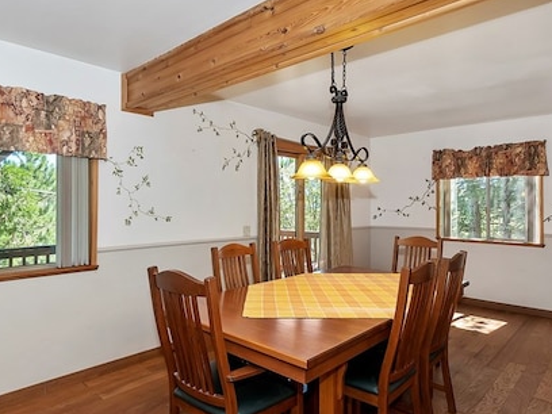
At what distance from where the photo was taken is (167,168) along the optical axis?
337cm

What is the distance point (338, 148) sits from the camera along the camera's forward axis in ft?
8.15

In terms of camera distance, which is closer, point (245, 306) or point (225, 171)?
point (245, 306)

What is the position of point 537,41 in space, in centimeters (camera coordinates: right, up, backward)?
(168, 107, -243)

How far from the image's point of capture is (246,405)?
163 centimetres

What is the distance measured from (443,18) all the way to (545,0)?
486 millimetres

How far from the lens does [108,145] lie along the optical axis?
298cm

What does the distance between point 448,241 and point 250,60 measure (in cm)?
417

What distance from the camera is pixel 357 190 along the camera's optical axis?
5720mm

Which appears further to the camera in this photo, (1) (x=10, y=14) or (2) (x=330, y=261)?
(2) (x=330, y=261)

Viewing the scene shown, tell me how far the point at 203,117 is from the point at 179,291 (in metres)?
2.49

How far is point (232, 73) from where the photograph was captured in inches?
90.2

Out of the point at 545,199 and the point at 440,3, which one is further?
the point at 545,199

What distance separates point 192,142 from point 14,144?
58.1 inches

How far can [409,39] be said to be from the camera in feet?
7.91

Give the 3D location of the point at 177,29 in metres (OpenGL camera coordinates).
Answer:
(-0.60, 1.08, -2.24)

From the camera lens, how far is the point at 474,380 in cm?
289

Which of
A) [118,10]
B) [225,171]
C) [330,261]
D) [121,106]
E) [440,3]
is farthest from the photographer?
[330,261]

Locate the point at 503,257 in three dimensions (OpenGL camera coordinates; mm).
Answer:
(2806, -620, -4723)

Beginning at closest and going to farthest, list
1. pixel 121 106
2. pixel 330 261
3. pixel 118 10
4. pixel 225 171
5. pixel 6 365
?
pixel 118 10, pixel 6 365, pixel 121 106, pixel 225 171, pixel 330 261

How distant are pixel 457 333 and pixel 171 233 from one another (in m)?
3.05

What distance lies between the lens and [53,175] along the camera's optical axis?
2.78 m

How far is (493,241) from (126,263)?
170 inches
